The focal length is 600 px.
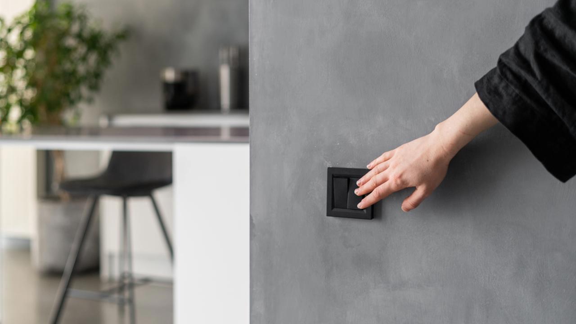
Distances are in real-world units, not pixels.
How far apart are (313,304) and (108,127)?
1.77 m

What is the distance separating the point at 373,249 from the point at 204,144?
0.64m

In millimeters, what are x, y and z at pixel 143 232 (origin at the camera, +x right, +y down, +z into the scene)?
(-854, 420, 3576)

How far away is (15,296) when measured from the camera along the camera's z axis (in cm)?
331

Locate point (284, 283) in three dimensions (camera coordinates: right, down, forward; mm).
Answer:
(-7, 208, 1030)

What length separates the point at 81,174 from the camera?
4.68m

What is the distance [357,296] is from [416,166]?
0.25 metres

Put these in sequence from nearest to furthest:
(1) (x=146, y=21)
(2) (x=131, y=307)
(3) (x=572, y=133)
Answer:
1. (3) (x=572, y=133)
2. (2) (x=131, y=307)
3. (1) (x=146, y=21)

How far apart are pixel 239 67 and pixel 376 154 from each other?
354 cm

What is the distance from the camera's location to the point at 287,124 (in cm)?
101

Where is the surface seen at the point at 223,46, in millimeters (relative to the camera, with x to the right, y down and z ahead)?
(-472, -853, 4445)

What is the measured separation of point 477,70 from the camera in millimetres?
873

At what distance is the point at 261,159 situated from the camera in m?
1.04

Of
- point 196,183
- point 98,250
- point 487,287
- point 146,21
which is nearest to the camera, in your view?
point 487,287

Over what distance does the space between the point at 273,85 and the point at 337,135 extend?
0.47 feet

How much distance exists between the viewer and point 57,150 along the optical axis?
12.8 ft

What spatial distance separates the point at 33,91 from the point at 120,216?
111 cm

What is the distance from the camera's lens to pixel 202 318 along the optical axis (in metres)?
1.50

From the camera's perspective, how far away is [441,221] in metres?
0.92

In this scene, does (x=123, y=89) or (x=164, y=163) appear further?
(x=123, y=89)

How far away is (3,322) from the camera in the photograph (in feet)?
9.39

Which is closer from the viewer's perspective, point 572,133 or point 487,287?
point 572,133

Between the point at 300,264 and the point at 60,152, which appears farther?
the point at 60,152
